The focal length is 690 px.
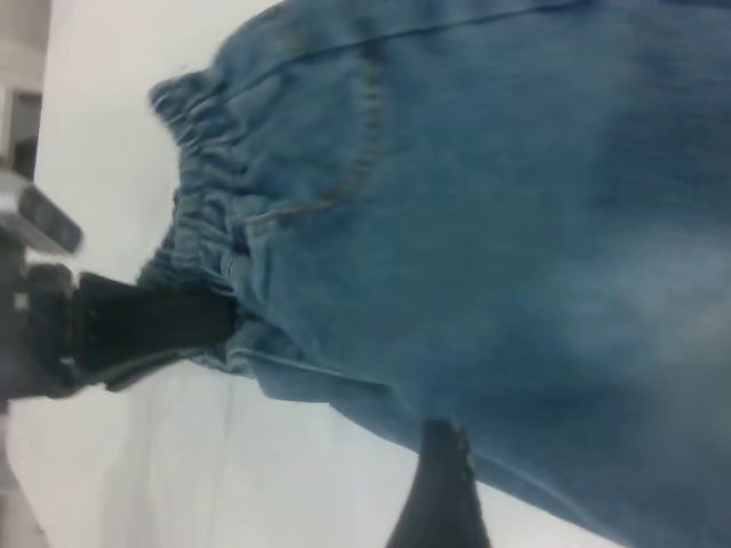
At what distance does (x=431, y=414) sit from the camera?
226mm

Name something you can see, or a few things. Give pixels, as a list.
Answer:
- gathered waistband [206,172]

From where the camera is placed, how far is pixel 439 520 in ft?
0.29
